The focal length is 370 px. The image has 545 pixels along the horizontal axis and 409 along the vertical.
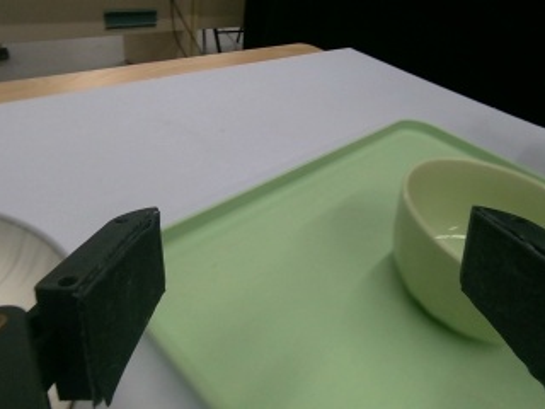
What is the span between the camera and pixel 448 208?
0.856ft

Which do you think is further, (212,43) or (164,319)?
(212,43)

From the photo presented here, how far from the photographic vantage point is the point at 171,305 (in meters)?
0.20

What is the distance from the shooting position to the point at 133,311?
0.261 ft

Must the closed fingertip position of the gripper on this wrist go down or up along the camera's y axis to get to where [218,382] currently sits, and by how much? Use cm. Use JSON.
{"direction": "down", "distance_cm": 7.4}

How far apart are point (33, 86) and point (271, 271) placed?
1.154ft

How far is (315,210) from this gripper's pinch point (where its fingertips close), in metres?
0.17

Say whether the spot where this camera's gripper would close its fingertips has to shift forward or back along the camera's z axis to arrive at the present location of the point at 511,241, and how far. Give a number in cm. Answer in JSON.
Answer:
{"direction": "back", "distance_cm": 3.4}

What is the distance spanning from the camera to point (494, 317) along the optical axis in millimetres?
84

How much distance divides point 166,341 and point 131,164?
0.16 m

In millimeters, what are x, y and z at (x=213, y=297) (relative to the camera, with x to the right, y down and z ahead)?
(-33, 52, 205)

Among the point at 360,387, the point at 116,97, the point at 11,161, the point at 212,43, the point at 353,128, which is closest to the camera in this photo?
the point at 360,387

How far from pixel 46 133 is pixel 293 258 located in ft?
0.76

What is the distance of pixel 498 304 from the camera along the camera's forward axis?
3.31 inches

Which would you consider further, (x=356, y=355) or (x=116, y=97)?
(x=116, y=97)

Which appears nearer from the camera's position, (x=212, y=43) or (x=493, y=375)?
(x=493, y=375)

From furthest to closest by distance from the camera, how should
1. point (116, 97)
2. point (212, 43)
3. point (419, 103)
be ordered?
point (212, 43) > point (419, 103) > point (116, 97)

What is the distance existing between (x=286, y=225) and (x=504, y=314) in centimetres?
18.5

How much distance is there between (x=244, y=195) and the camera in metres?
0.27

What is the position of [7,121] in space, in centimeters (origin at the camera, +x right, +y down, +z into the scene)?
(-22.3, -7.0, 30.8)

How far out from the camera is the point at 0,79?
156.4 cm

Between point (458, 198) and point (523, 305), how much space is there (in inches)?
7.81

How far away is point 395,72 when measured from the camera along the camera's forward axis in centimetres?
60.4

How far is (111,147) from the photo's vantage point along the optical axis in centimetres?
30.5

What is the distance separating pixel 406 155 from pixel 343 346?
24.1 cm

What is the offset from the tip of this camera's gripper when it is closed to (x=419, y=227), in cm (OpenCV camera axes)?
(6.5, 0.4, 7.2)

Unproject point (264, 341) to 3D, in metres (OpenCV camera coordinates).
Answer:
(-0.004, 0.070, 0.190)
